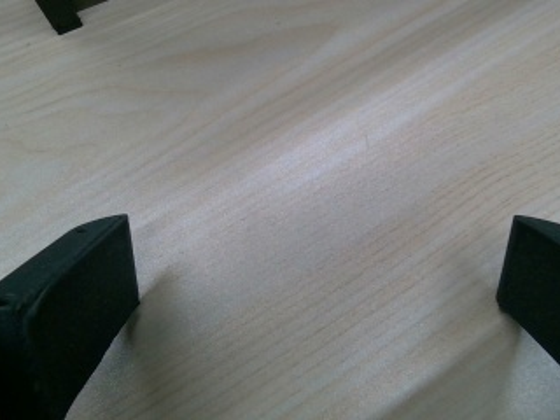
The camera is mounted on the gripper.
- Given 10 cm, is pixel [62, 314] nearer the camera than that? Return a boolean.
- true
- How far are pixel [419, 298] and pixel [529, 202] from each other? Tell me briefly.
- Roughly 6.2 cm.
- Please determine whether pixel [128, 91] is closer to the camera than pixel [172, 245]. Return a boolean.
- false
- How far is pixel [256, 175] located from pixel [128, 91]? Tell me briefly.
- approx 7.9 cm
